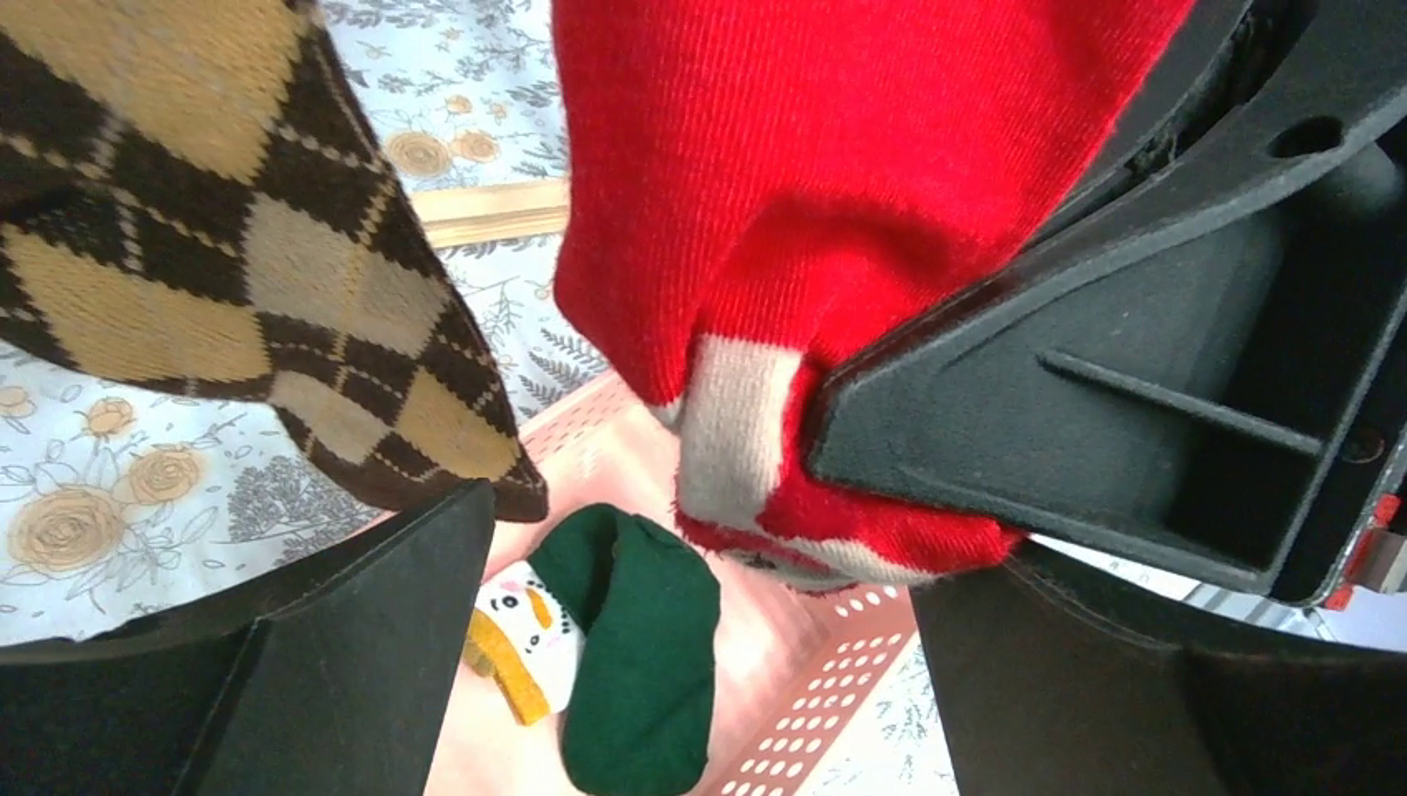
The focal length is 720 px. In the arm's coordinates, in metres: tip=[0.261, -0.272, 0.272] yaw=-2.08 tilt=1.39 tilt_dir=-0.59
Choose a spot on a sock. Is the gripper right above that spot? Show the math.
Sock: at (842, 173)
Spot straight below the gripper: (696, 495)
Error right in the picture ≈ -0.018 m, ignoring height (the point only appears right of the landing spot because of the viewpoint)
Error up in the picture ≈ 0.003 m
Picture right, in the arm's axes = (cos(yaw), sin(yaw)) = (cos(-2.08), sin(-2.08)) = (-0.487, -0.873)
Picture up, in the arm's axes = (-sin(yaw), cos(yaw)) = (0.873, -0.487)
Move = error right × picture right + error up × picture up = -0.018 × (-0.487, -0.873) + 0.003 × (0.873, -0.487) = (0.011, 0.014) m
New position = tip + move = (0.261, -0.272) + (0.011, 0.014) = (0.272, -0.258) m
Length of the move = √(0.011² + 0.014²) = 0.018 m
Lined up (within 0.02 m)? 0.018 < 0.02, so yes
